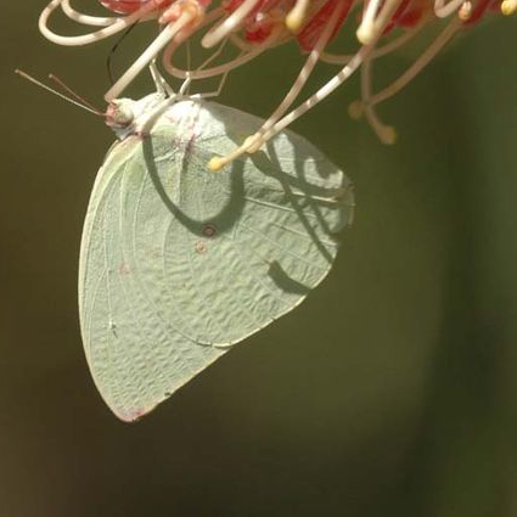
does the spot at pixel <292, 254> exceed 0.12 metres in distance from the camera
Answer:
Yes.
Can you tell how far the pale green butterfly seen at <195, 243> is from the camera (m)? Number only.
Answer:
0.178
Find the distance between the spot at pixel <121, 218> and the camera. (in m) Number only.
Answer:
0.178
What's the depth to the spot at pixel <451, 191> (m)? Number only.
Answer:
0.237
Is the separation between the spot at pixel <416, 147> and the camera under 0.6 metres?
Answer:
Yes.
